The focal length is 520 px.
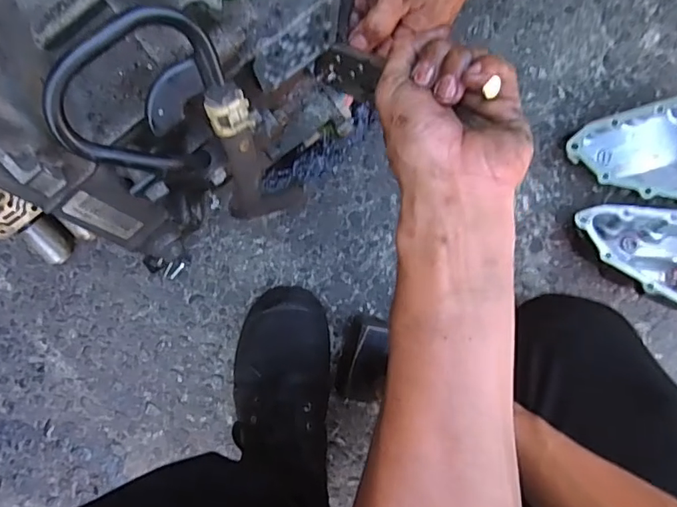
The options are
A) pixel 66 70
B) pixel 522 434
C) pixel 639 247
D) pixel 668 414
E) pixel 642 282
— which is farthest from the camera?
pixel 639 247

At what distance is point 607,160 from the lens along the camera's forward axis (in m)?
0.61

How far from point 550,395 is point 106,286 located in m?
0.49

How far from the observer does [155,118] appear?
0.25 metres

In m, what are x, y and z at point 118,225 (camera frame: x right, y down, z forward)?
(-0.140, -0.018, 0.315)

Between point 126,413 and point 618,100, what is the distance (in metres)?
0.67

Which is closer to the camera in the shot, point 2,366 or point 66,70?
point 66,70

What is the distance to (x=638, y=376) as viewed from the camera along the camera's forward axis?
0.46 meters

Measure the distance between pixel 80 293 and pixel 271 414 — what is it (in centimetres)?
28.1

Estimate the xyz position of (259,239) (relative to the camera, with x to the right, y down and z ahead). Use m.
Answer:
(-0.095, -0.016, 0.608)

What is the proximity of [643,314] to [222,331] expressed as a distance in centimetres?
48.1

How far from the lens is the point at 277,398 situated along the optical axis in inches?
21.29

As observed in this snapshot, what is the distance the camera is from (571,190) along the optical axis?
2.005 feet

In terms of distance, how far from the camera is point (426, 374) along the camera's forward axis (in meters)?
0.27

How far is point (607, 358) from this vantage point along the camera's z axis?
472 mm

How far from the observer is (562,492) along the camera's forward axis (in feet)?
1.14

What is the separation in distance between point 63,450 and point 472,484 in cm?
56.3

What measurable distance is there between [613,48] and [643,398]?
0.37m

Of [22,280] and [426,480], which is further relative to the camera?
[22,280]

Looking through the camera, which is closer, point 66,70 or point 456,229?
point 66,70

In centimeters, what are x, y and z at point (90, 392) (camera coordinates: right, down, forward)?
(-30.6, 17.2, 61.4)

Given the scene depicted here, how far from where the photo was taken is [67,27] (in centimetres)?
23.7

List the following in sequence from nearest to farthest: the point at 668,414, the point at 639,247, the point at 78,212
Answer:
the point at 78,212 → the point at 668,414 → the point at 639,247
